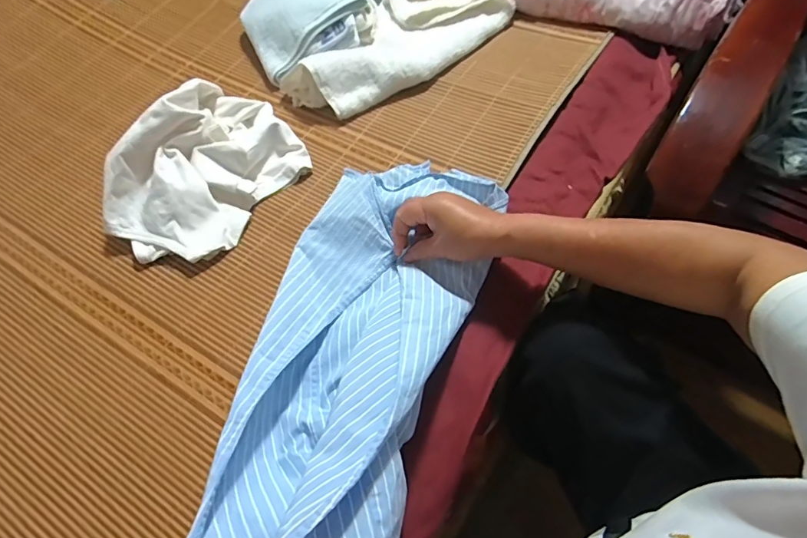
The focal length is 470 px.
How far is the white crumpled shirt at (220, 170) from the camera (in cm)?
57.2
